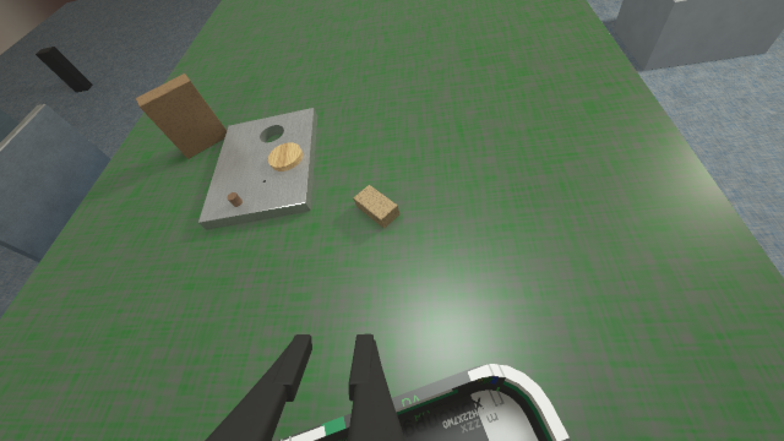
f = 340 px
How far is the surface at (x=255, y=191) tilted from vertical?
Around 90 degrees.
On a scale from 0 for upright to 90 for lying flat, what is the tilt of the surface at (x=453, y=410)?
Around 90 degrees.
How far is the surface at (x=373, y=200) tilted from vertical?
Around 90 degrees.
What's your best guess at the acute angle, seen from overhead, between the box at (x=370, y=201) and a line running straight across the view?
Around 47 degrees.
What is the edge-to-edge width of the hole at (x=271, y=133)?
Around 0.04 m.
